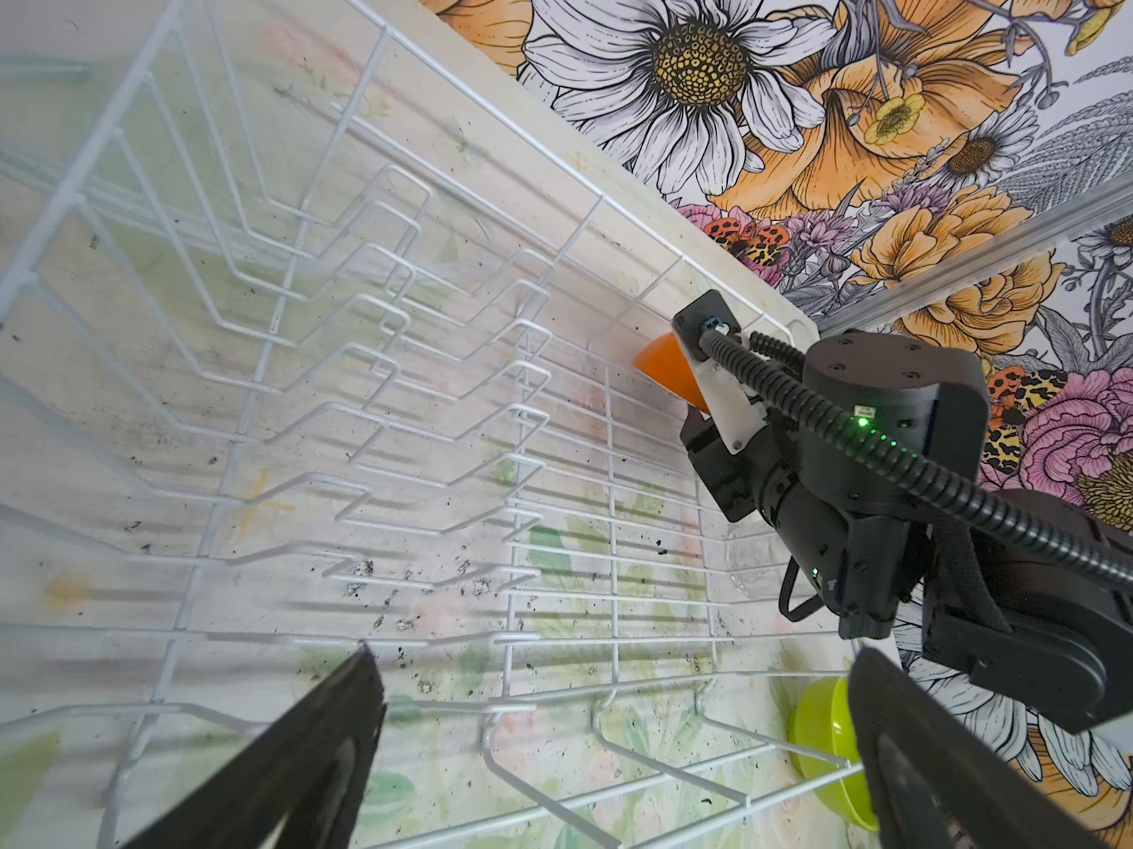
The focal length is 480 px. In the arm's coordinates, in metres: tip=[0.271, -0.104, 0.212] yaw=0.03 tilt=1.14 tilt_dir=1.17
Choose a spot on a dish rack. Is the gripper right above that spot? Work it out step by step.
Dish rack: pixel (316, 429)
Where the gripper would land: (322, 692)
Error right in the picture ≈ -0.034 m
Error up in the picture ≈ 0.117 m
Picture right, in the arm's axes = (cos(yaw), sin(yaw)) = (cos(0.03), sin(0.03)) = (1.000, 0.030)
Picture up, in the arm's axes = (-sin(yaw), cos(yaw)) = (-0.030, 1.000)
Move = error right × picture right + error up × picture up = -0.034 × (1.000, 0.030) + 0.117 × (-0.030, 1.000) = (-0.038, 0.116) m
Goal = tip + move = (0.271, -0.104) + (-0.038, 0.116) = (0.233, 0.012) m
Length of the move = √((-0.038)² + 0.116²) = 0.122 m
Lined up (within 0.02 m)? 0.122 ≥ 0.02, so no
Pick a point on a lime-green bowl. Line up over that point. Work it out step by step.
Lime-green bowl: pixel (821, 720)
Where the gripper would land: (322, 692)
Error right in the picture ≈ 0.397 m
Error up in the picture ≈ -0.025 m
Picture right, in the arm's axes = (cos(yaw), sin(yaw)) = (cos(0.03), sin(0.03)) = (1.000, 0.030)
Picture up, in the arm's axes = (-sin(yaw), cos(yaw)) = (-0.030, 1.000)
Move = error right × picture right + error up × picture up = 0.397 × (1.000, 0.030) + (-0.025) × (-0.030, 1.000) = (0.398, -0.013) m
Goal = tip + move = (0.271, -0.104) + (0.398, -0.013) = (0.669, -0.117) m
Length of the move = √(0.398² + (-0.013)²) = 0.398 m
Already lined up (within 0.02 m)? 0.398 ≥ 0.02, so no
